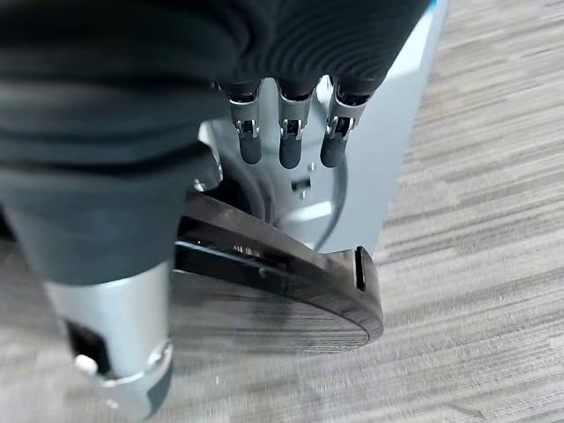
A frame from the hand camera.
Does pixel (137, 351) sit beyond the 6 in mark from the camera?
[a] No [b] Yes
[a] No
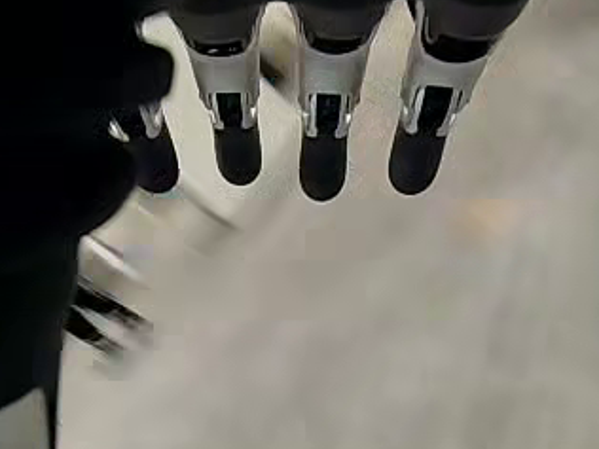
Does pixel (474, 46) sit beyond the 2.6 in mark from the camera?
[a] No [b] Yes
[b] Yes
